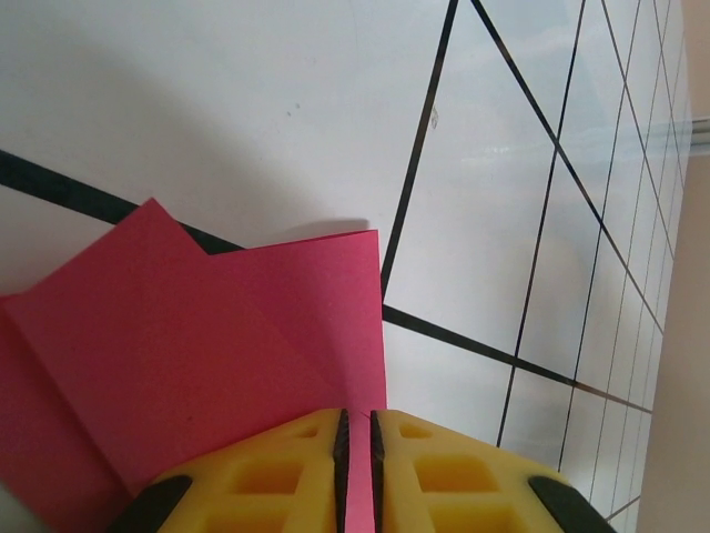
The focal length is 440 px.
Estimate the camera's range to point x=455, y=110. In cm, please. The depth of point x=455, y=110 is 13.0cm.
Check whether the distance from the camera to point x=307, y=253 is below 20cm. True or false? True.
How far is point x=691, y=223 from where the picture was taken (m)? The range from the camera to point x=691, y=223 is 0.622m.
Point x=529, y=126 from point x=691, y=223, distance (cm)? The distance of point x=529, y=126 from point x=691, y=223 is about 61.0cm.
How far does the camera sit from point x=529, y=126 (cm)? Point x=529, y=126 is at a depth of 17.4cm.
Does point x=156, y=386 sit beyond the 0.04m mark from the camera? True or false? True.
